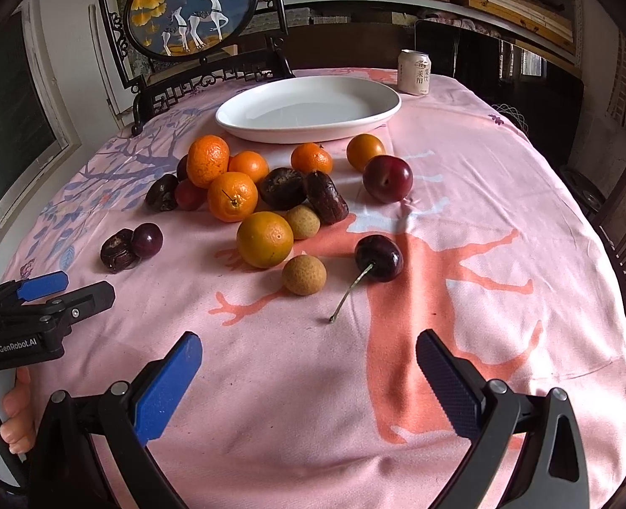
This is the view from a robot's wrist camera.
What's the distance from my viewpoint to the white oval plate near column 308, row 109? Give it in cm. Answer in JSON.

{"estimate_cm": 34.4}

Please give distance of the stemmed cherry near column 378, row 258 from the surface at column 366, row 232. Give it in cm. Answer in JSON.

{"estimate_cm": 4.6}

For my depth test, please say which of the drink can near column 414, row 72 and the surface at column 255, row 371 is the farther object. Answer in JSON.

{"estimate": "drink can near column 414, row 72"}

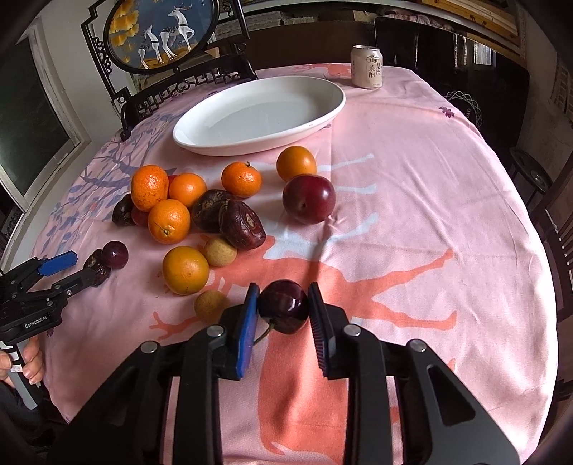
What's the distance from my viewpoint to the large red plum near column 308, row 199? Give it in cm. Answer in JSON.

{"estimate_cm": 15.6}

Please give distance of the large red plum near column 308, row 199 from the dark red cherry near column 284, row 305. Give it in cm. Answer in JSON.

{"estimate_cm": 8.1}

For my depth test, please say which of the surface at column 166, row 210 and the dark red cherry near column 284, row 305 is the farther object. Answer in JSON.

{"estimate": "surface at column 166, row 210"}

